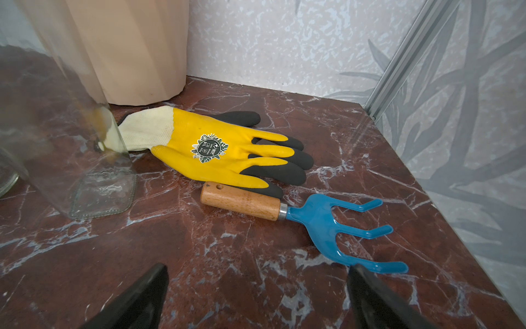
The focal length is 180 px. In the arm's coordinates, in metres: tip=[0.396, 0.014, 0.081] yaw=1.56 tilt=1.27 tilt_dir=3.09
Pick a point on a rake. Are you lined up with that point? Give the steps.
Rake: pixel (319, 219)
Going straight down, the gripper lands at: (245, 306)
Offset right in the picture ~ 0.074 m
Offset up in the picture ~ 0.072 m
Picture right, in the arm's axes = (cos(yaw), sin(yaw)) = (cos(1.56), sin(1.56)) = (0.011, 1.000)
Picture up, in the arm's axes = (-sin(yaw), cos(yaw)) = (-1.000, 0.011)
Move = offset right * picture right + offset up * picture up = 0.074 * (0.011, 1.000) + 0.072 * (-1.000, 0.011) = (-0.071, 0.075) m
Goal = tip + move = (0.396, 0.014) + (-0.071, 0.075) = (0.325, 0.089) m
Length of the move = sqrt((-0.071)**2 + 0.075**2) = 0.103 m
Lined up (within 0.02 m)? 0.103 >= 0.02, so no
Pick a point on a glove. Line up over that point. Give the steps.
Glove: pixel (216, 147)
Going straight down, the gripper lands at: (245, 306)
Offset right in the picture ~ -0.047 m
Offset up in the picture ~ 0.147 m
Picture right, in the arm's axes = (cos(yaw), sin(yaw)) = (cos(1.56), sin(1.56)) = (0.011, 1.000)
Picture up, in the arm's axes = (-sin(yaw), cos(yaw)) = (-1.000, 0.011)
Move = offset right * picture right + offset up * picture up = -0.047 * (0.011, 1.000) + 0.147 * (-1.000, 0.011) = (-0.148, -0.045) m
Goal = tip + move = (0.396, 0.014) + (-0.148, -0.045) = (0.248, -0.031) m
Length of the move = sqrt((-0.148)**2 + (-0.045)**2) = 0.155 m
Lined up to begin with (within 0.02 m)? 0.155 >= 0.02, so no
